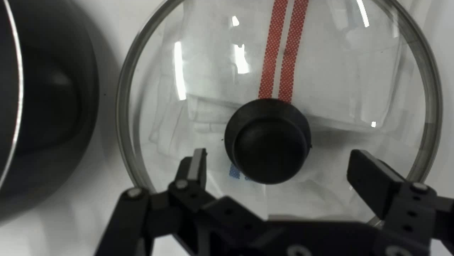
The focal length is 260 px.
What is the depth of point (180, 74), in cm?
21.8
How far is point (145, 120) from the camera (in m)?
0.248
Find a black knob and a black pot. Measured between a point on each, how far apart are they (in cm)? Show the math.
Black knob: at (271, 153), depth ≈ 18.4 cm
Black pot: at (53, 117), depth ≈ 16.9 cm
Difference in the image plane ≈ 14.6 cm
Depth difference = 18.4 − 16.9 = 1.5 cm
Straight-line distance = √(difference in the image plane² + depth difference²) = √(14.6² + 1.5²) = 14.7 cm
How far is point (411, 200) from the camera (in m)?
0.103
